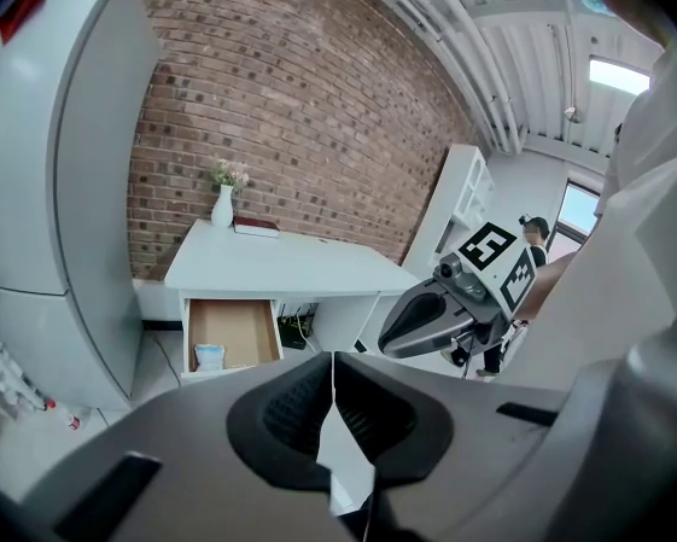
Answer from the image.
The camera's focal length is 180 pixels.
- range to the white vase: 790 millimeters
